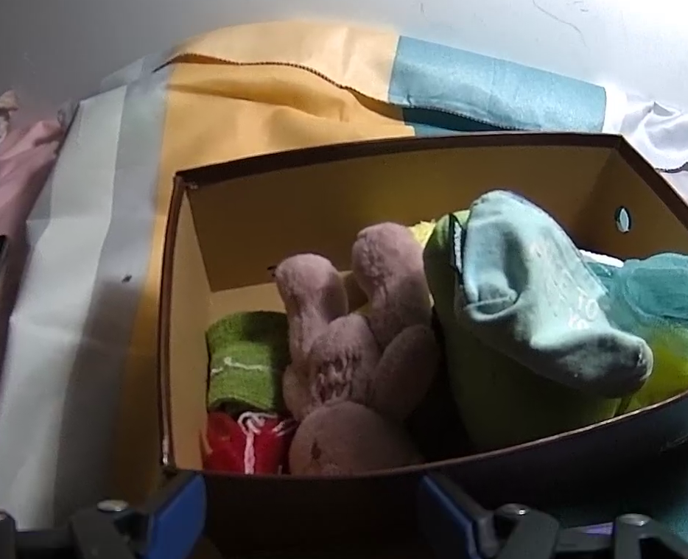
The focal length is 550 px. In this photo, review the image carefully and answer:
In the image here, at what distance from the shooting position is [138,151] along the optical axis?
460 mm

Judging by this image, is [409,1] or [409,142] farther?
[409,1]

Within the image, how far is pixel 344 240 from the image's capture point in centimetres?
39.8

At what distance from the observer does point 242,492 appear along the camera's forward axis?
19.8cm

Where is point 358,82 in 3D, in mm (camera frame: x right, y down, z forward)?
(16, -200, 531)

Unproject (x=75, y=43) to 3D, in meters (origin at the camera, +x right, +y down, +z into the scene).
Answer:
(-0.314, -0.294, 0.560)

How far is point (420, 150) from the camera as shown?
0.359m

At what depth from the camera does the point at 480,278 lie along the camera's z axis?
22.0cm

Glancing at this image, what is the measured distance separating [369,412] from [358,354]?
32mm

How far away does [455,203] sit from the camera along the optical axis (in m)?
0.393

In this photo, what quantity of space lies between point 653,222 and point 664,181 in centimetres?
3.3

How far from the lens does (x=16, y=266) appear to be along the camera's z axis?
44.9 centimetres

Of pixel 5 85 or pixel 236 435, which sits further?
pixel 5 85

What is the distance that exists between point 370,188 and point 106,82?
0.380 metres

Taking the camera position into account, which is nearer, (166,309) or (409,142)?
(166,309)

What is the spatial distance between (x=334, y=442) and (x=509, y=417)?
0.084 metres

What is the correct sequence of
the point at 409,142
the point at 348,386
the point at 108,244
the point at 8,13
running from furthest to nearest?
the point at 8,13 > the point at 108,244 > the point at 409,142 > the point at 348,386

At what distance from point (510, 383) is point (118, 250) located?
12.60 inches

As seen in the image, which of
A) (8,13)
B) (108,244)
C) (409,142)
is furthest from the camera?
(8,13)

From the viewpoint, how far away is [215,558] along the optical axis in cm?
26.5

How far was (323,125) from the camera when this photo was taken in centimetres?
51.3

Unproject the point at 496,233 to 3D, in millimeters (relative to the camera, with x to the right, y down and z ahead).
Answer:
(65, -20, 228)

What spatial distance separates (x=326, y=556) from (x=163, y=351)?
0.140 m
